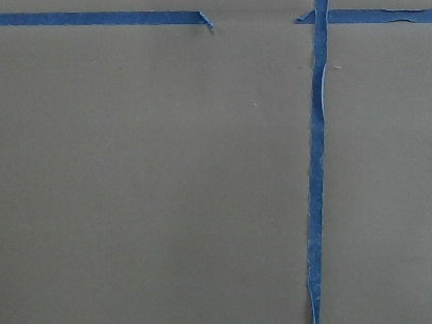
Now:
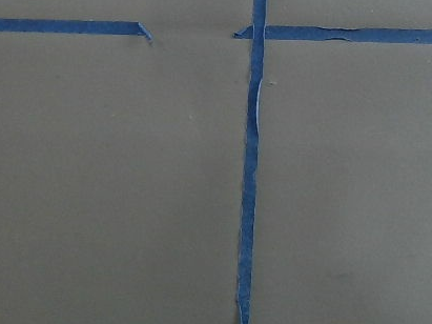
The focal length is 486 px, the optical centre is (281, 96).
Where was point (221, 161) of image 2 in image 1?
[287, 147]
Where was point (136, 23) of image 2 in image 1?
[197, 12]
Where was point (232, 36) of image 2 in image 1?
[295, 21]
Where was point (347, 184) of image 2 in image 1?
[416, 167]
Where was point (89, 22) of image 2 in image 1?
[150, 13]
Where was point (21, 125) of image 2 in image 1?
[86, 117]
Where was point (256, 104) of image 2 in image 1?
[321, 89]
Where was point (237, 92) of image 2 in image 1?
[301, 77]
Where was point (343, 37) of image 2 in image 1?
[407, 18]
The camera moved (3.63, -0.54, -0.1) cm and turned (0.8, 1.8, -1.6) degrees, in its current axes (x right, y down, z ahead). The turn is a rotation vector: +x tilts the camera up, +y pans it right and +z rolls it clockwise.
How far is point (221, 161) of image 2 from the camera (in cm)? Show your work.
Same point in image 1: (287, 147)
Lens distortion: small
With the camera's turn undone = (287, 147) rotated by (-0.8, -1.8, 1.6) degrees = (270, 154)
Disparity in x = 270 - 221 = 49 px
Pixels from centre = 270 - 281 = -11 px
Depth = (focal length * move right - pixels from centre * move ahead) / disparity = (486 * 3.63 - (-11) * (-0.1)) / 49 = (1764.18 - 1.1) / 49 = 1763.08 / 49 = 36.0 cm
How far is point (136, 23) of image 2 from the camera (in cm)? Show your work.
Same point in image 1: (197, 12)
Lens distortion: small
With the camera's turn undone = (197, 12) rotated by (-0.8, -1.8, 1.6) degrees = (184, 16)
Disparity in x = 184 - 136 = 48 px
Pixels from centre = 184 - 281 = -97 px
Depth = (focal length * move right - pixels from centre * move ahead) / disparity = (486 * 3.63 - (-97) * (-0.1)) / 48 = (1764.18 - 9.7) / 48 = 1754.48 / 48 = 36.6 cm
